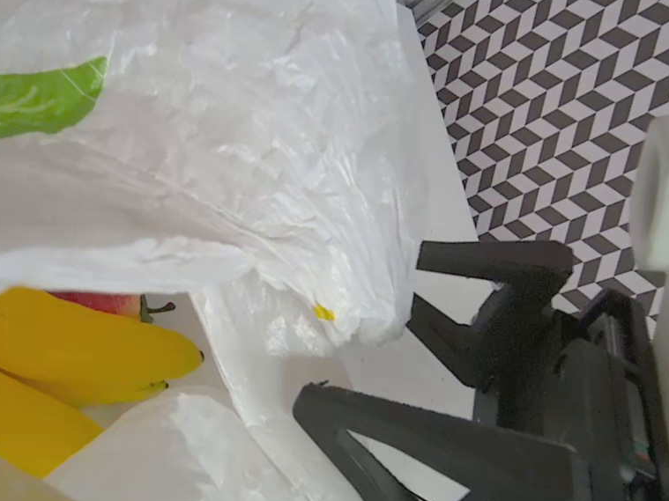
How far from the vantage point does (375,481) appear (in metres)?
0.19

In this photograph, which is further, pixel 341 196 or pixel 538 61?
pixel 538 61

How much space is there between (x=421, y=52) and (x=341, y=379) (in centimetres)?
77.9

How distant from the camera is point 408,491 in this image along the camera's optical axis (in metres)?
0.19

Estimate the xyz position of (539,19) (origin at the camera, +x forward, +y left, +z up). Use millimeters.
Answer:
(828, -239, 264)

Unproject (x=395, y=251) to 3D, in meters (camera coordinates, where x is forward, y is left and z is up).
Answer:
(0.213, -0.019, -0.001)

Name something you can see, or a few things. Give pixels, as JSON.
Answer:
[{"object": "red strawberry", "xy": [99, 305]}]

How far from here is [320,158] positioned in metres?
0.18

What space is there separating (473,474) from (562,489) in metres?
0.02

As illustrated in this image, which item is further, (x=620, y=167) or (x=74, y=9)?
(x=620, y=167)

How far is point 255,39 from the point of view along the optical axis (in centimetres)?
17.4

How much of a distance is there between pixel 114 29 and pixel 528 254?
0.17m

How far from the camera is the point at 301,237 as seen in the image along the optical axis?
0.18m

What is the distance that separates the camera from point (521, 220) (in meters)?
0.83

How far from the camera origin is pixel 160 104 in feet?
0.50

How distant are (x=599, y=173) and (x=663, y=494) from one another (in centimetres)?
65.5

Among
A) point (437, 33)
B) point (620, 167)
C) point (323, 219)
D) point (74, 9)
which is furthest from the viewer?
point (437, 33)

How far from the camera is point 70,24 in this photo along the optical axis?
0.15 metres
